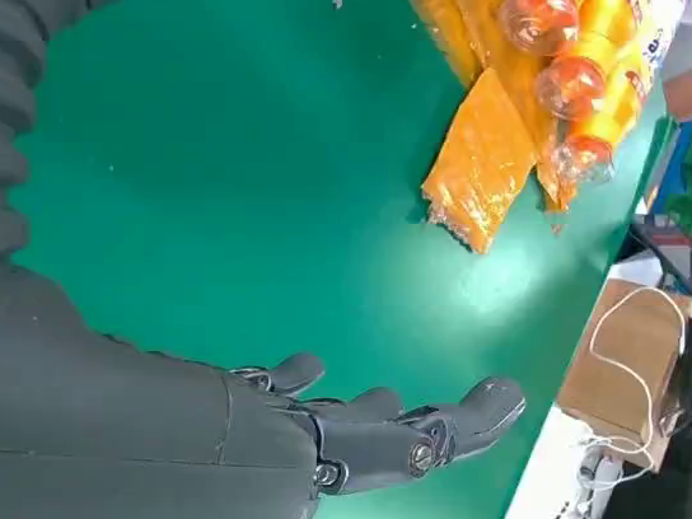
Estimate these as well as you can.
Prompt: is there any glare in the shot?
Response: yeah, there's a bright reflection on the green surface toward the right.

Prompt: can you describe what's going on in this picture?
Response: a dark grey robotic hand reaches in from the left over a green surface, and it doesn't seem to be holding anything. at the top right there's a pile of orange packets and some clear-capped orange containers. past the edge of the surface you can see a cardboard box, a white cable and other clutter.

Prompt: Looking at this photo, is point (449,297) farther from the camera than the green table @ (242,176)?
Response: Yes

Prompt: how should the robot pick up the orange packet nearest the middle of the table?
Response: pinch it gently by a free edge

